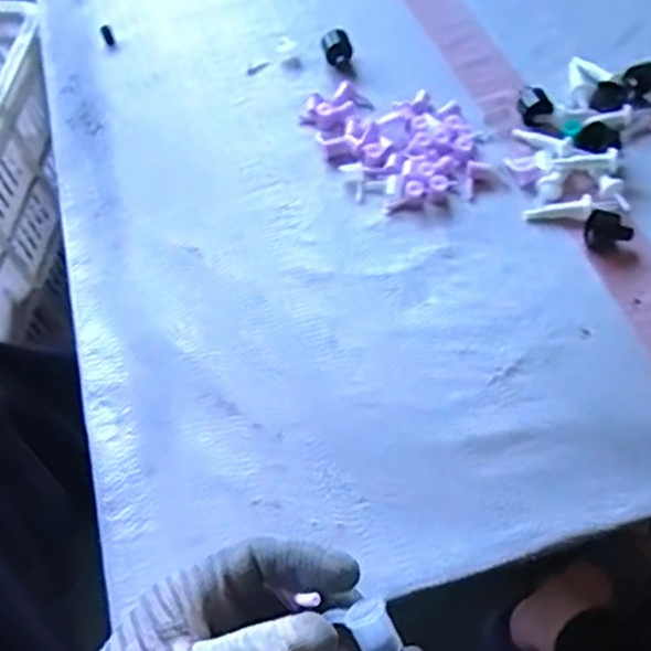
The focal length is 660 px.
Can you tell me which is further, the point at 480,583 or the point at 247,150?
the point at 480,583

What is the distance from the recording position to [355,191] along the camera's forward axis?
612mm

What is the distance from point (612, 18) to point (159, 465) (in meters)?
0.662

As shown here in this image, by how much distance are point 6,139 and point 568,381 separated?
63.4cm

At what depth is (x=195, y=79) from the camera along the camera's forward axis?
0.695m

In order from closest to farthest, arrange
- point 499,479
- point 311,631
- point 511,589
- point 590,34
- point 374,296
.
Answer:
point 311,631 < point 499,479 < point 374,296 < point 590,34 < point 511,589

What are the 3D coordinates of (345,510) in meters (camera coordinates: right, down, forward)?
(0.014, 0.130, 0.468)

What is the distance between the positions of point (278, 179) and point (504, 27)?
313mm

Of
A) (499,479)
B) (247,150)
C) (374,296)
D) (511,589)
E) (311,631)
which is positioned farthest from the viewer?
(511,589)

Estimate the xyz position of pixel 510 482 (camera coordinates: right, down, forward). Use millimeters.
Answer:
(132, 112, 474)

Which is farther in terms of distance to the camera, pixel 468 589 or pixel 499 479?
pixel 468 589

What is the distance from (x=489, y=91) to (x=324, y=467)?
42.1 cm

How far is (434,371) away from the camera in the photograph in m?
0.519

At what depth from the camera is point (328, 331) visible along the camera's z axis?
54.2cm

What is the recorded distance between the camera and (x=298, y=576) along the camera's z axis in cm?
29.2

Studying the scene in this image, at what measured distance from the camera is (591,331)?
0.532 meters

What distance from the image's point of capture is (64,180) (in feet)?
2.060

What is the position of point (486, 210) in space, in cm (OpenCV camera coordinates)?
(14.4, -10.4, 59.6)

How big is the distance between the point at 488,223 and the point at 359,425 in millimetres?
223

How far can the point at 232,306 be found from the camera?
558 millimetres

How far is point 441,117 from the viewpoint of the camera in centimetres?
64.1

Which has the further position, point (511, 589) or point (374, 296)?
point (511, 589)

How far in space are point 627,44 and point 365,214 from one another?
0.361 meters
